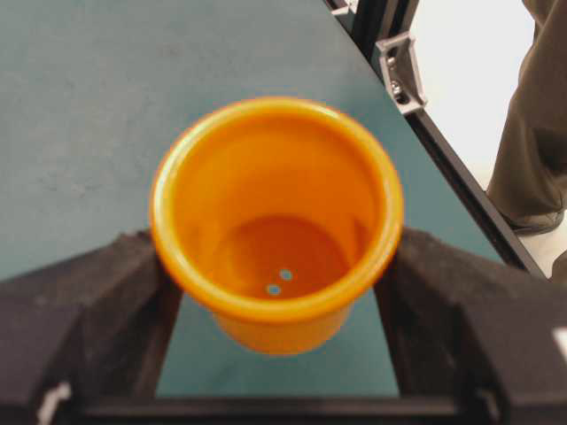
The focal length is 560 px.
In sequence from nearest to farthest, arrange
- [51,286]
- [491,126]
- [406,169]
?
[51,286] < [406,169] < [491,126]

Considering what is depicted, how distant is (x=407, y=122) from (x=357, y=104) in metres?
0.032

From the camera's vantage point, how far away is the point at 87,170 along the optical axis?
0.231 metres

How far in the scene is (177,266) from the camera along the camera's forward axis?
0.372 ft

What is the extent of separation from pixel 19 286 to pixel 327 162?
8.0 centimetres

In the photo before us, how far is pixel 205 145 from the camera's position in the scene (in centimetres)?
13.4

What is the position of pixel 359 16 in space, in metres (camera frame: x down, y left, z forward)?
(-0.088, -0.039, 0.258)

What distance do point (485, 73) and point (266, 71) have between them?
101.2cm

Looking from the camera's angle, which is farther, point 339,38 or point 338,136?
point 339,38

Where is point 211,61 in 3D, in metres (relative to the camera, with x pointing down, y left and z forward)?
(-0.070, 0.030, 0.268)

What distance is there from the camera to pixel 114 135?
0.791 feet

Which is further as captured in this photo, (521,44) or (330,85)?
(521,44)

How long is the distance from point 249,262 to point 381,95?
12.9 centimetres

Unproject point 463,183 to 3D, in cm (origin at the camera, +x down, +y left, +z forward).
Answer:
(-1.1, -8.4, 24.9)

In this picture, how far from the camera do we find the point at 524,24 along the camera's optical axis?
1.230 metres

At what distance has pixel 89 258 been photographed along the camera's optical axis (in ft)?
0.341

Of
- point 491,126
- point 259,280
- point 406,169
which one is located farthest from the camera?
point 491,126

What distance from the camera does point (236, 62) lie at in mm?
268

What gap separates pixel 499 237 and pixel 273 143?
5.50 inches

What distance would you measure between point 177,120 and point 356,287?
15.8cm

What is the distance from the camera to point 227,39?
27.7 cm

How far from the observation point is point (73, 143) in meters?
0.238

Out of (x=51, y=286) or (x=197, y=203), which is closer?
(x=51, y=286)
